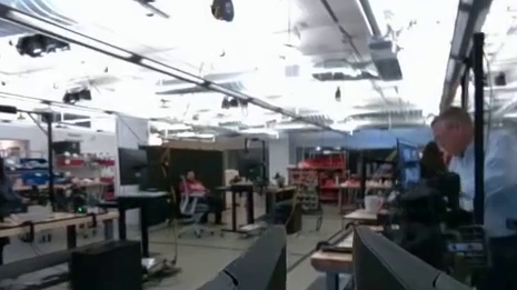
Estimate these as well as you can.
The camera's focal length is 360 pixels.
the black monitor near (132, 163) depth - 4.20 metres.
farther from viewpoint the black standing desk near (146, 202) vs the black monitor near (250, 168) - The black monitor.
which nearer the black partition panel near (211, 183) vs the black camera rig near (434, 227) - The black camera rig.
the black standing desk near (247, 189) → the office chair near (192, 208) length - 0.86 metres.
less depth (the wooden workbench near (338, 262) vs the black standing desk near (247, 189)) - The wooden workbench.
